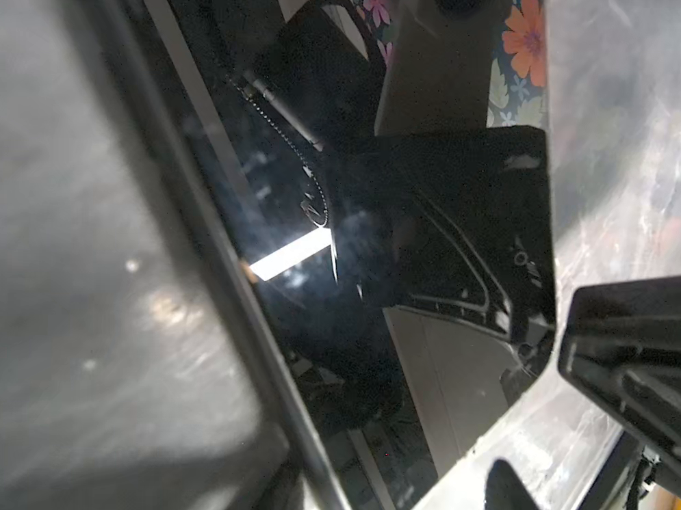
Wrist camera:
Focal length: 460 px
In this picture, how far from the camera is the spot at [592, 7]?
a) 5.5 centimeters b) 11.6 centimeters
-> b) 11.6 centimeters
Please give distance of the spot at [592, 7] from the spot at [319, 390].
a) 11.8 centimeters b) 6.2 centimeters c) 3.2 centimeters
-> a) 11.8 centimeters
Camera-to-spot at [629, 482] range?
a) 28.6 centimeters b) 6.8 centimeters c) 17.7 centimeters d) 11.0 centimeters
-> a) 28.6 centimeters
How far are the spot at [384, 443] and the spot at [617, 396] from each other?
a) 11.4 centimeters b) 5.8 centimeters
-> b) 5.8 centimeters
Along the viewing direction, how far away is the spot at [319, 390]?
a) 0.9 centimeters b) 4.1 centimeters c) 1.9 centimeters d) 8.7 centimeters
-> d) 8.7 centimeters
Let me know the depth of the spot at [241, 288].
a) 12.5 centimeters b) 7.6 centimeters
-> b) 7.6 centimeters
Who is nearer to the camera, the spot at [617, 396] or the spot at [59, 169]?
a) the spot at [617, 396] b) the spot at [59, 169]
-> b) the spot at [59, 169]
